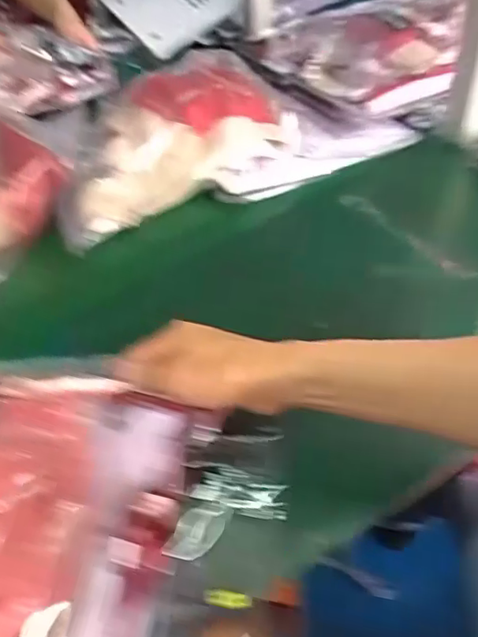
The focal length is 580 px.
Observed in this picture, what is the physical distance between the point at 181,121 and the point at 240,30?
38.5 cm

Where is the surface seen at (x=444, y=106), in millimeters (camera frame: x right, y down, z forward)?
(280, -291, 838)

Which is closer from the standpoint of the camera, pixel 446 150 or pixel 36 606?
pixel 36 606

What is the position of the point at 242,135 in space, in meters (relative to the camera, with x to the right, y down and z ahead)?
(0.003, -0.245, 0.793)

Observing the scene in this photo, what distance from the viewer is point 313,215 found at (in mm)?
709

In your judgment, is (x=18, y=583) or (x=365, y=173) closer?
(x=18, y=583)

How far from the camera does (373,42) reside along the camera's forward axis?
0.82m

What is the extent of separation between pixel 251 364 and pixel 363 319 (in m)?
0.29

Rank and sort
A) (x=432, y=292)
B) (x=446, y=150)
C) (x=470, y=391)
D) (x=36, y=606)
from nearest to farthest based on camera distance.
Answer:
(x=36, y=606) < (x=470, y=391) < (x=432, y=292) < (x=446, y=150)

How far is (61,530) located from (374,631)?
13.47 inches

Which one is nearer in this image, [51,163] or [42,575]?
[42,575]

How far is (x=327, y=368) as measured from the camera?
15.75 inches

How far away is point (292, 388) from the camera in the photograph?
0.40 meters

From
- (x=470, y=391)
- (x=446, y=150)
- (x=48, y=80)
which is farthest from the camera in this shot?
(x=48, y=80)

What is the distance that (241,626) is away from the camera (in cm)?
38.5

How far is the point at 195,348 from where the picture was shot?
41.9 cm

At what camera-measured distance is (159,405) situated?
42.3 cm

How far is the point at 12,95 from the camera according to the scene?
880 mm

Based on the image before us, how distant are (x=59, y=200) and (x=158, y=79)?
26.8 cm

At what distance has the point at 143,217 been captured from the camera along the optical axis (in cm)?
72.3

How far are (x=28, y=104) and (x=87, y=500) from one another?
0.73 meters

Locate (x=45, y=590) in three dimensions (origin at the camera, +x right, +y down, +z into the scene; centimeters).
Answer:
(-12.2, 17.2, 35.0)

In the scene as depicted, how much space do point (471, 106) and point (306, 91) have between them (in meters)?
0.26
